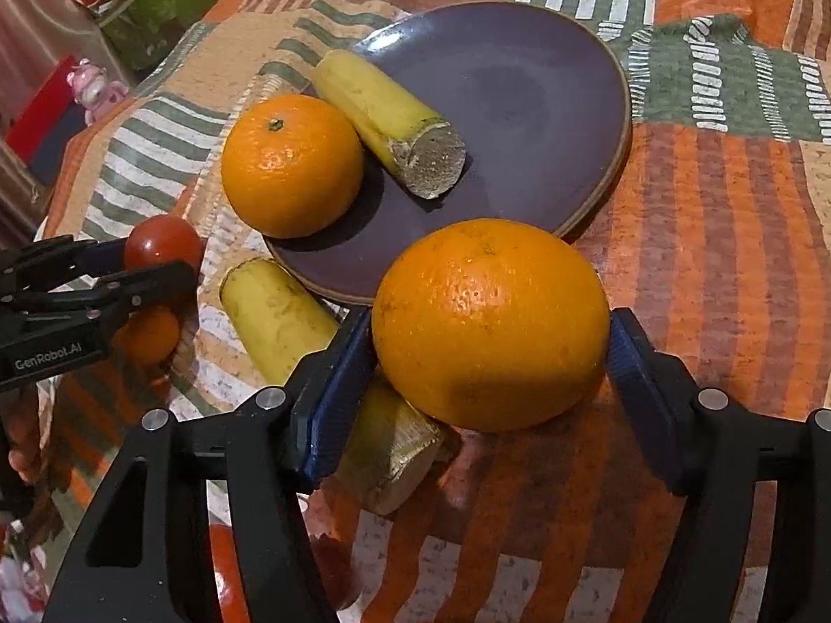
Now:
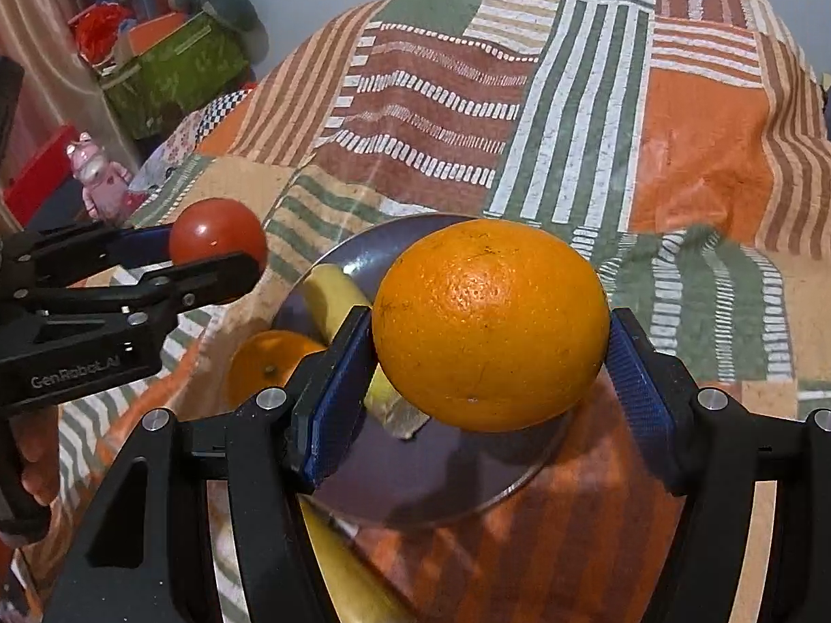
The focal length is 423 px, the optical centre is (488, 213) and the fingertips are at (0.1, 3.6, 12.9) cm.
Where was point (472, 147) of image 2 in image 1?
out of view
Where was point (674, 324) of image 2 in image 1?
[716, 86]
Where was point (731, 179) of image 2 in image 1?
out of view
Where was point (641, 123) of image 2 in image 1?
out of view
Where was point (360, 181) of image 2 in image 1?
out of view
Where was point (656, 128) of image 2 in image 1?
out of view
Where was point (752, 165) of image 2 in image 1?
out of view
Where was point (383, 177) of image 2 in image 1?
out of view
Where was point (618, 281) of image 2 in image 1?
[651, 47]
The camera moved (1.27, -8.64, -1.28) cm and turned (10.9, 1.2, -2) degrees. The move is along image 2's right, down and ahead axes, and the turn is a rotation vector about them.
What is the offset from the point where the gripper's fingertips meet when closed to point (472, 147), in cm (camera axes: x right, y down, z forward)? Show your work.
Same point in image 1: out of view, so can't triangulate
Estimated depth ≈ 35.2 cm
Right of the camera = (x − centre x) × depth ÷ focal length = (472 − 488) × 35.2 ÷ 423 = -1.3 cm
Down from the camera = (y − centre y) × depth ÷ focal length = (147 − 213) × 35.2 ÷ 423 = -5.5 cm
From the fingertips = (right, down, depth) − fingertips = (-1.3, -5.5, 35.2) − (0.1, 3.6, 12.9) = (-1.4, -9.1, 22.3) cm
Between the fingers? no
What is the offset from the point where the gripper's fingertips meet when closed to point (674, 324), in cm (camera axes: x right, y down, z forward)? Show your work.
Same point in image 1: (716, 86)
Lens distortion: too large to triangulate
Estimated depth ≈ 21.2 cm
Right of the camera ≈ 10.3 cm
Down from the camera ≈ 6.2 cm
From the fingertips = (right, down, depth) − fingertips = (10.3, 6.2, 21.2) − (0.1, 3.6, 12.9) = (10.2, 2.6, 8.3) cm
Between the fingers? no
